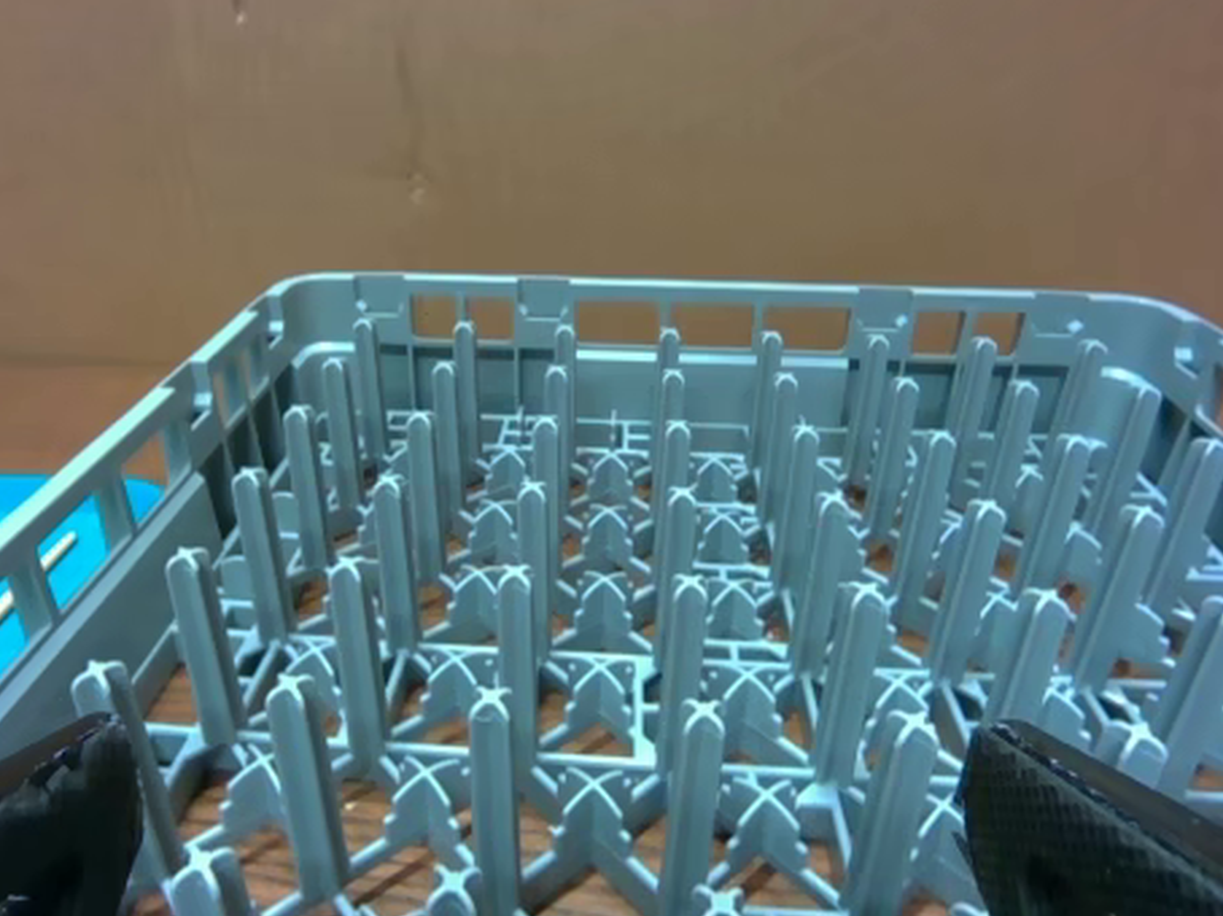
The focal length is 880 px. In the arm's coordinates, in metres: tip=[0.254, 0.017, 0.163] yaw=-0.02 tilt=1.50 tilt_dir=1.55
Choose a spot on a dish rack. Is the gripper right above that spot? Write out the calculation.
Dish rack: at (596, 575)
Spot straight below the gripper: below the picture
Gap right in the picture ≈ 0.018 m
Gap up in the picture ≈ 0.237 m
Picture right, in the arm's axes = (cos(yaw), sin(yaw)) = (cos(-0.02), sin(-0.02)) = (1.000, -0.020)
Picture up, in the arm's axes = (-sin(yaw), cos(yaw)) = (0.020, 1.000)
Move = gap right × picture right + gap up × picture up = 0.018 × (1.000, -0.020) + 0.237 × (0.020, 1.000) = (0.023, 0.237) m
Goal = tip + move = (0.254, 0.017) + (0.023, 0.237) = (0.277, 0.254) m
Distance to move = √(0.023² + 0.237²) = 0.238 m
Lined up (within 0.02 m)? 0.238 ≥ 0.02, so no
